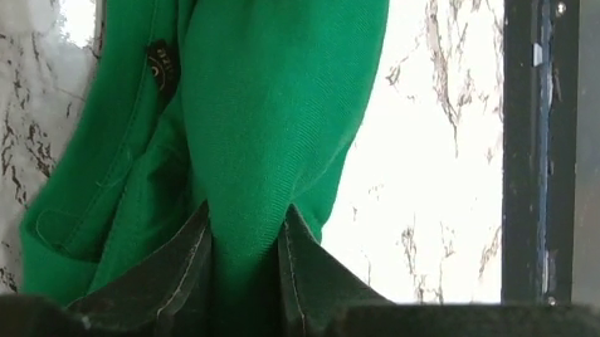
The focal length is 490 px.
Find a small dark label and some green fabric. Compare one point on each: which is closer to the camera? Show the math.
Small dark label: at (162, 57), depth ≈ 16.6 cm
Green fabric: at (277, 32), depth ≈ 12.2 cm
Depths: 12.2 < 16.6
Closer: green fabric
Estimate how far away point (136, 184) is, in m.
0.156
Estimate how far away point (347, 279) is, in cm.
8.8
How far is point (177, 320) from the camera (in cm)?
7.1
